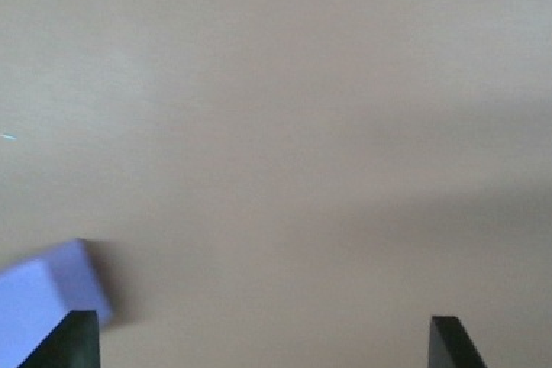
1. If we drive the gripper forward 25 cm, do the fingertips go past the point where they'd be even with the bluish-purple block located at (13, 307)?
yes
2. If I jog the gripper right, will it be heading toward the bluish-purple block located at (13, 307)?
no
